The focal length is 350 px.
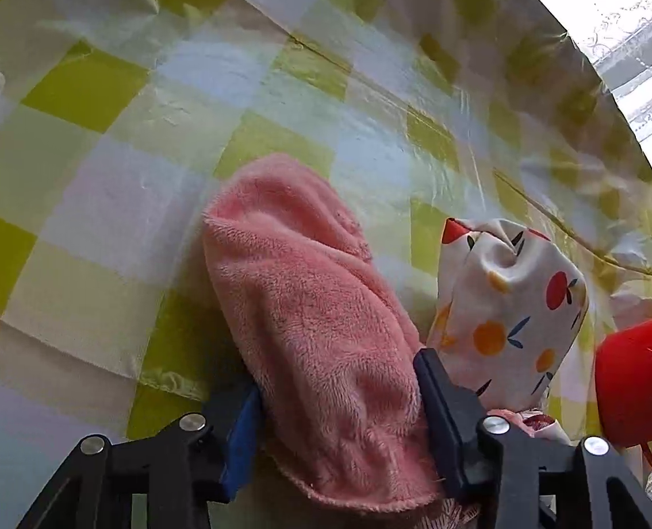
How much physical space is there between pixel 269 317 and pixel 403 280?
0.101 metres

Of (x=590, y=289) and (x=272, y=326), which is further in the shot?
(x=590, y=289)

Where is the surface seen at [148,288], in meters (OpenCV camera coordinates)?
(-0.063, 0.008, 0.116)

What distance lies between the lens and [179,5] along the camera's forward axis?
0.558 ft

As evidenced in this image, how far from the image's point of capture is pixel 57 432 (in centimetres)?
7.9

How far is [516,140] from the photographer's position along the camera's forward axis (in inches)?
13.88

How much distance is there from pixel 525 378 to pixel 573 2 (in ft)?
1.858

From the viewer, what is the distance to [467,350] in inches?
5.06

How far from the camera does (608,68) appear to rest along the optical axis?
0.421m

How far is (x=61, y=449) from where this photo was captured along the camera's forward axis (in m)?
0.077

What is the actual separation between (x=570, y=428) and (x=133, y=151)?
1.116ft

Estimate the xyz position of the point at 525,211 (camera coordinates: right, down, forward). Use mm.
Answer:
(198, -53, 312)

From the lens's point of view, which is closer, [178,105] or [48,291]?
[48,291]

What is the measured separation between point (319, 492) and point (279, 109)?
186mm

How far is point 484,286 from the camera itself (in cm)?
13.1

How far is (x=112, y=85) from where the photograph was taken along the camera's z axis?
0.138 m

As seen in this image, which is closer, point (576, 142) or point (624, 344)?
point (624, 344)

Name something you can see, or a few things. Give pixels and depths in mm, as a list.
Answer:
- fluffy pink towel (314, 328): 96 mm
